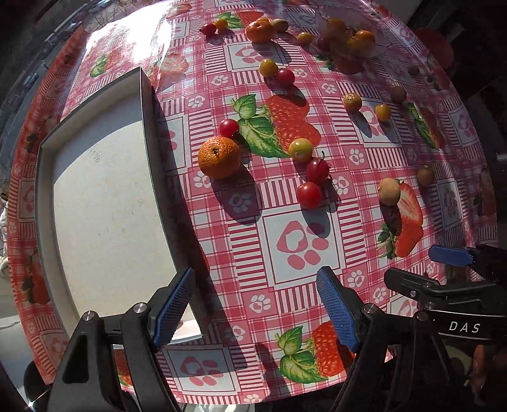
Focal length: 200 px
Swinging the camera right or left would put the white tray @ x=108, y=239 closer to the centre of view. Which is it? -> Left.
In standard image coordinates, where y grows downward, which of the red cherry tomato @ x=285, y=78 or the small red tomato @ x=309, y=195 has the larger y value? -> The small red tomato.
